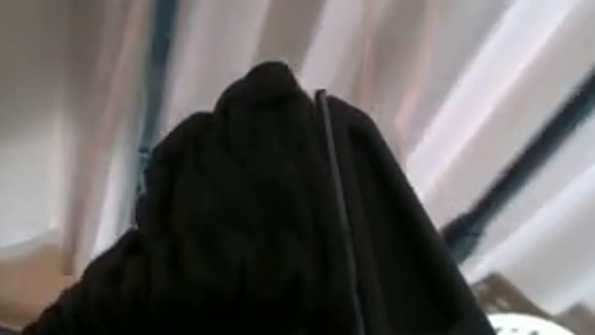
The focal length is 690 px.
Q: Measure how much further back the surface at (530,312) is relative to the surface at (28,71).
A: 28.5 cm
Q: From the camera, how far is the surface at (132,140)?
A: 99.1 cm
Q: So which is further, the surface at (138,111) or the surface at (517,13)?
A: The surface at (138,111)
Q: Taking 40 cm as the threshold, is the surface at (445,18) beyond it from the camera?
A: Yes
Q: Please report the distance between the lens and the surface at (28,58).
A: 94.1 cm
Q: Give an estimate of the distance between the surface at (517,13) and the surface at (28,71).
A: 65.5 cm
